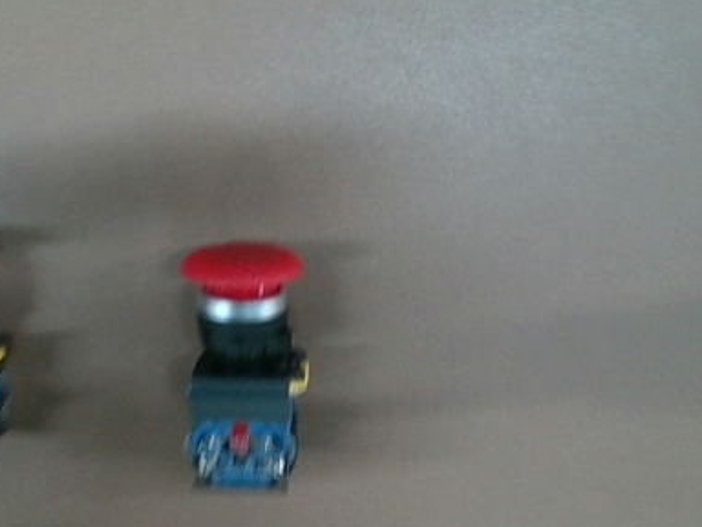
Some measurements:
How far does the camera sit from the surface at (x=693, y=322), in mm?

259 millimetres

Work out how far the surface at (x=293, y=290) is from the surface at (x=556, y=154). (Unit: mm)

99 millimetres

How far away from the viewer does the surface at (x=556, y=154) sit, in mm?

245 millimetres

